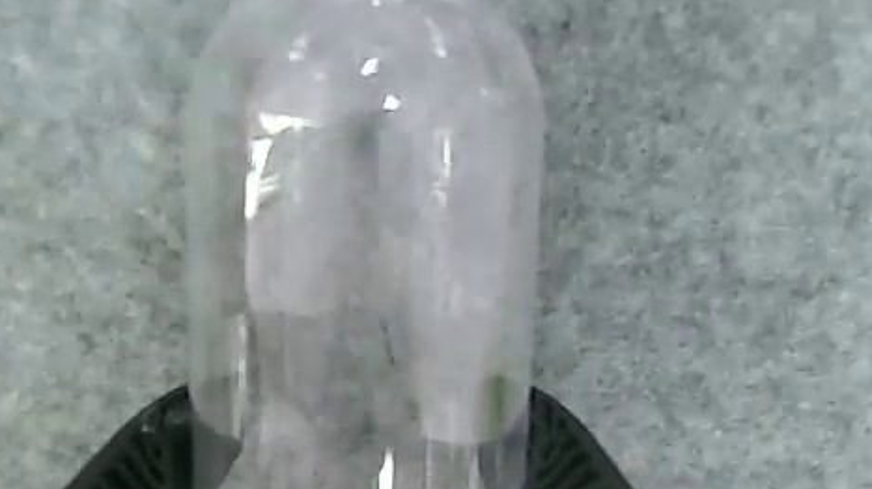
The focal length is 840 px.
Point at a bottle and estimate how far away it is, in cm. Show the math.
Pixel: (365, 122)
Endpoints: (185, 266), (534, 266)
Span in pixels = 534 − 185 = 349 px
True span ≈ 4.9 cm
Depth = focal length × true span / span in pixels = 840 × 4.9 / 349 = 11.8 cm
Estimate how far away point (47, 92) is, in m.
0.12
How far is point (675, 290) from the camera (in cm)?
12.8
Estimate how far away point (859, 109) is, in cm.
12.6
